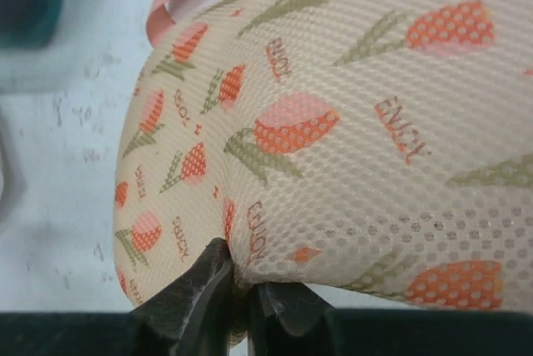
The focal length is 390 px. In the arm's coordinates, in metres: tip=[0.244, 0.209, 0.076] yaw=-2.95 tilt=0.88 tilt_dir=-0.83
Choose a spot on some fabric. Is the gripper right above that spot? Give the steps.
Fabric: at (372, 131)
Going straight down, the gripper lands at: (313, 215)
Gap right in the image: about 0.052 m
Gap up in the image: about 0.044 m
Image right, in the arm's axes = (cos(yaw), sin(yaw)) = (cos(-2.95), sin(-2.95)) = (-0.982, -0.190)
Image up, in the arm's axes = (-sin(yaw), cos(yaw)) = (0.190, -0.982)
Move = gap right * image right + gap up * image up = 0.052 * (-0.982, -0.190) + 0.044 * (0.190, -0.982) = (-0.043, -0.053) m
Target = tip + move = (0.244, 0.209) + (-0.043, -0.053) = (0.201, 0.156) m
Distance to move = sqrt((-0.043)^2 + (-0.053)^2) = 0.068 m
Lined up (within 0.02 m)? 0.068 >= 0.02, so no
